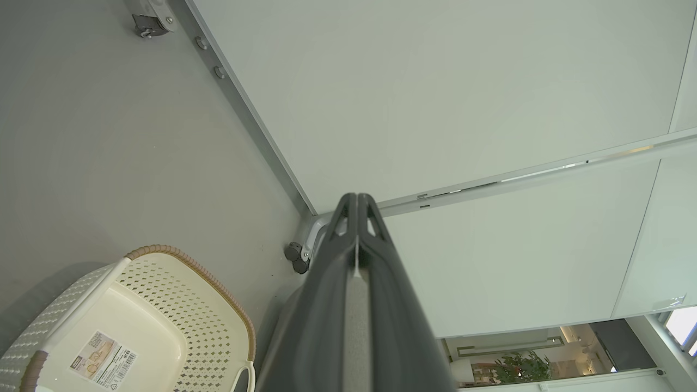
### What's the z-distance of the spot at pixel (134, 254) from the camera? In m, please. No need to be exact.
0.33 metres.

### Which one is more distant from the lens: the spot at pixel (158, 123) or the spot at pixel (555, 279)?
The spot at pixel (555, 279).

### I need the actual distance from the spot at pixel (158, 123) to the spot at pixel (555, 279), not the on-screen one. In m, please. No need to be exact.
1.51 metres.

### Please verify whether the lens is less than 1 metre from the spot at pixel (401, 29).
Yep.

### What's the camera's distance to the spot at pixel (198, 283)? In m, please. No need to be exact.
0.43 metres.

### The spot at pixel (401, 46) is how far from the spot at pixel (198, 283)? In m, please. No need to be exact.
0.68 metres.

